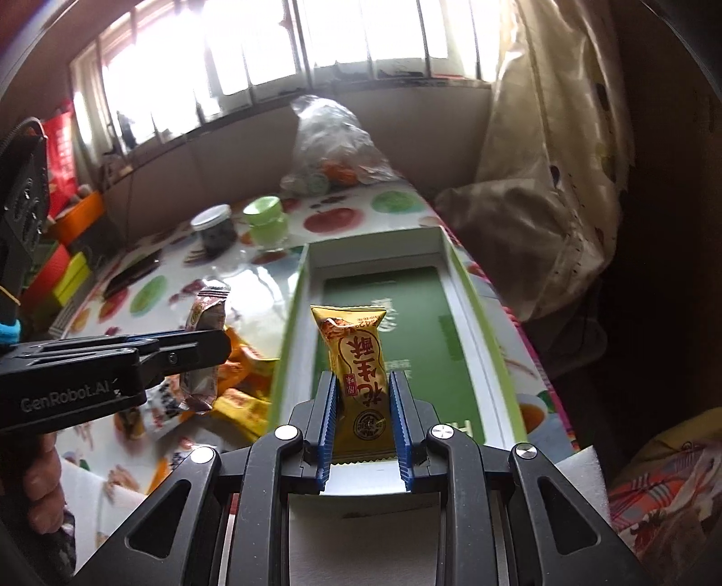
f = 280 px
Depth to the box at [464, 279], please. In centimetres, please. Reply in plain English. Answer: The box at [464, 279] lies at roughly 22.4 cm from the camera.
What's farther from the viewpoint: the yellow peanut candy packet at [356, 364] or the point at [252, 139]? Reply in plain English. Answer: Of the pair the yellow peanut candy packet at [356, 364] and the point at [252, 139], the one farther out is the point at [252, 139].
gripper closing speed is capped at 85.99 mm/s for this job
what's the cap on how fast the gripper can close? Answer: 85.99 mm/s
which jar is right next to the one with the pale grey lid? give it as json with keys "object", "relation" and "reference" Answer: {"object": "green jar", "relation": "next to", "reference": "jar with pale grey lid"}
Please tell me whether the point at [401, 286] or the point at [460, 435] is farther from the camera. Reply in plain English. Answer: Looking at the point at [401, 286] and the point at [460, 435], the one further back is the point at [401, 286].
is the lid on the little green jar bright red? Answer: no, the lid is green
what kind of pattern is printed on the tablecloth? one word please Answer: fruit
